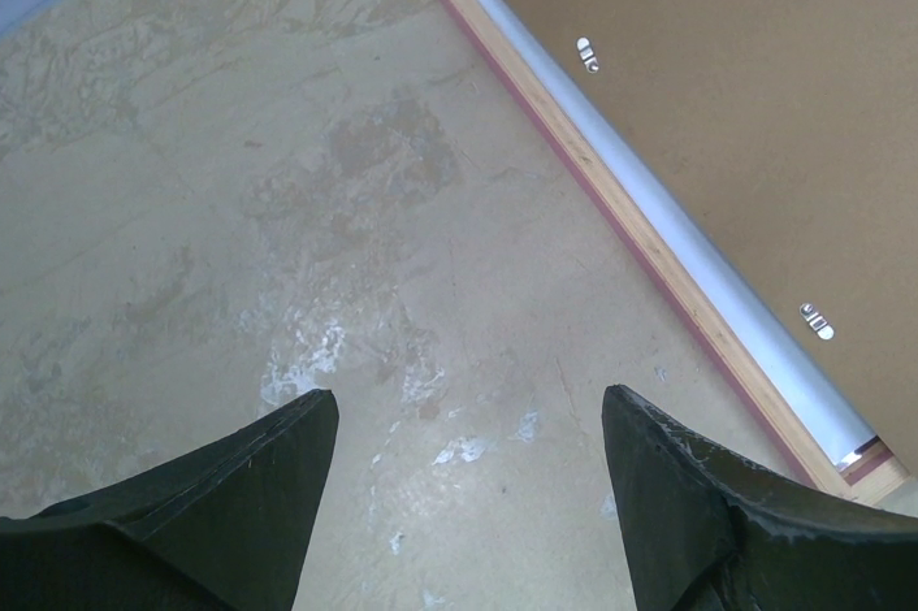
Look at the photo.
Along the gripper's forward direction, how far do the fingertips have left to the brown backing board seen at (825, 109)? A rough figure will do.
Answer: Approx. 0.21 metres.
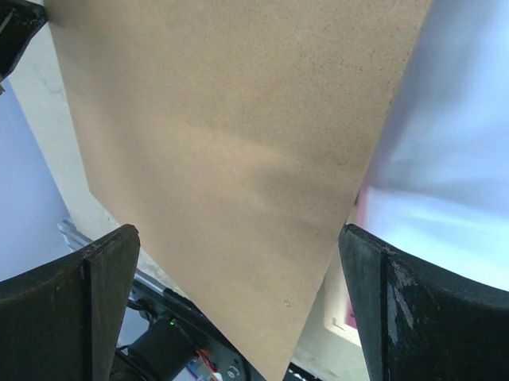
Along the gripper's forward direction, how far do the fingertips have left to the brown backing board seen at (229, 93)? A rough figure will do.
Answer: Approx. 0.07 metres.
